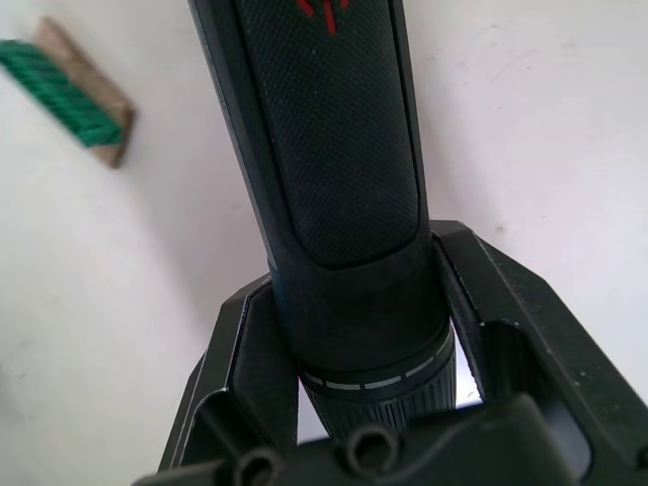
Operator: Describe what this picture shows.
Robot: A black gripper grasps a black handheld tool with a textured panel and red markings above a pale, scuffed surface, with a blurry green and brown object at the upper left.
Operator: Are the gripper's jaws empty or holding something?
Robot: The jaws are holding something.
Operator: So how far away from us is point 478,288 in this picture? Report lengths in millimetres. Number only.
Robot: 65
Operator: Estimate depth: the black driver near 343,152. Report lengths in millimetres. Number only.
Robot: 65
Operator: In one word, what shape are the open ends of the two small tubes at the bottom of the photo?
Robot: Round
